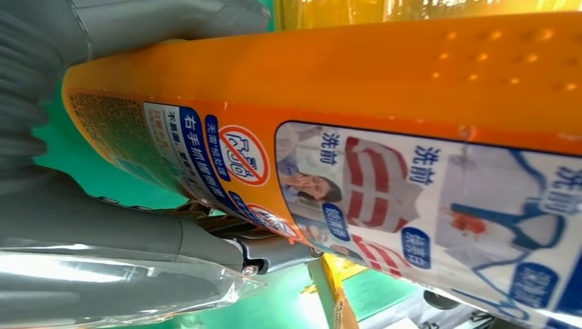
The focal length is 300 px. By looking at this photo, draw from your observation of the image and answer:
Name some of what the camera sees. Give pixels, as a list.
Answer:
- back label (384, 178)

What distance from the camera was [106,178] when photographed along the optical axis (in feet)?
0.864

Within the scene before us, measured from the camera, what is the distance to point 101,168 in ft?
0.844

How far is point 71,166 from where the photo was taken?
0.810 feet
